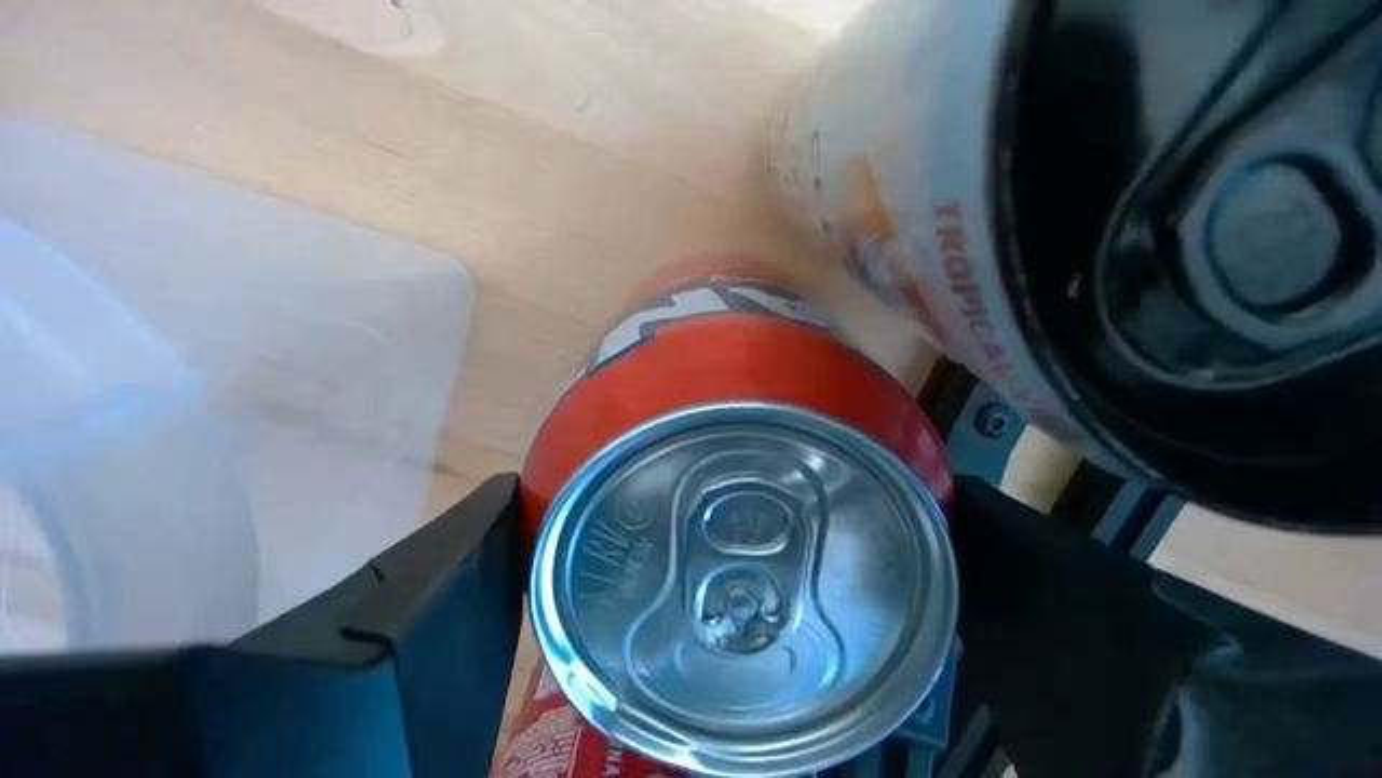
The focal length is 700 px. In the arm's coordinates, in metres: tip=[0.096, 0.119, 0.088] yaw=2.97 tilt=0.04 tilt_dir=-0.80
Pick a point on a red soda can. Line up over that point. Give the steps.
Red soda can: pixel (737, 489)
Where the gripper would land: (757, 509)
Gap right in the picture: about -0.004 m
Gap up in the picture: about 0.013 m
Picture right, in the arm's axes = (cos(yaw), sin(yaw)) = (cos(2.97), sin(2.97)) = (-0.985, 0.171)
Picture up, in the arm's axes = (-sin(yaw), cos(yaw)) = (-0.171, -0.985)
Move = gap right * picture right + gap up * picture up = -0.004 * (-0.985, 0.171) + 0.013 * (-0.171, -0.985) = (0.002, -0.013) m
New position = tip + move = (0.096, 0.119) + (0.002, -0.013) = (0.098, 0.106) m
Distance to move = sqrt(0.002^2 + (-0.013)^2) = 0.013 m
Lined up before moving (within 0.02 m)? 0.013 < 0.02, so yes
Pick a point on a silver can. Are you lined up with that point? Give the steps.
Silver can: pixel (746, 601)
Where the gripper would land: (757, 509)
Gap right in the picture: about -0.003 m
Gap up in the picture: about -0.001 m
Picture right, in the arm's axes = (cos(yaw), sin(yaw)) = (cos(2.97), sin(2.97)) = (-0.985, 0.171)
Picture up, in the arm's axes = (-sin(yaw), cos(yaw)) = (-0.171, -0.985)
Move = gap right * picture right + gap up * picture up = -0.003 * (-0.985, 0.171) + (-0.001) * (-0.171, -0.985) = (0.003, 0.000) m
New position = tip + move = (0.096, 0.119) + (0.003, 0.000) = (0.099, 0.119) m
Distance to move = sqrt(0.003^2 + 0.000^2) = 0.003 m
Lined up (within 0.02 m)? 0.003 < 0.02, so yes
